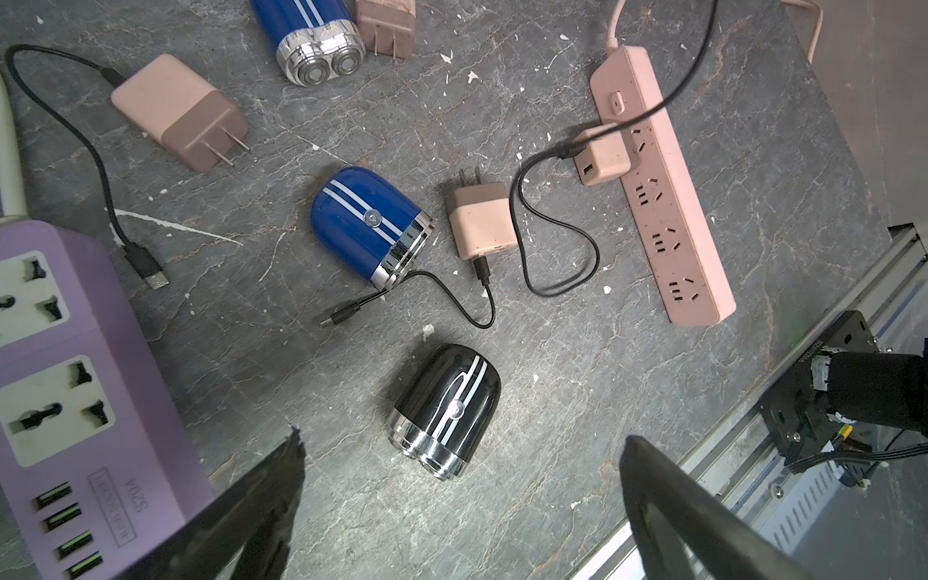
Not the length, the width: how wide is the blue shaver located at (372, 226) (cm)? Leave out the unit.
6.6

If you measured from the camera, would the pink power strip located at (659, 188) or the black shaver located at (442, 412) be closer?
black shaver

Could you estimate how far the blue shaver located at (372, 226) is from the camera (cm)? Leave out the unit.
19.3

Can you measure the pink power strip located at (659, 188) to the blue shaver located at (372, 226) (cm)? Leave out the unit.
23.6

